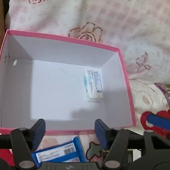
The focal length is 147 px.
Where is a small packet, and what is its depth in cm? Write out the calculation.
Pixel: (93, 84)
Opposite edges: (90, 69), (95, 101)
Apparent size = sqrt((95 - 90)^2 + (101 - 69)^2) = 32 px
True size: about 9.6 cm
Depth = focal length * true size / apparent size = 147 * 9.6 / 32 = 44.1 cm
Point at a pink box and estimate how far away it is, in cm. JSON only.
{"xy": [126, 92], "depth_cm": 33.8}
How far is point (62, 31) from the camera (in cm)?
33.6
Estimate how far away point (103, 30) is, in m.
0.358
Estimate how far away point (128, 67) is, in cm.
43.7
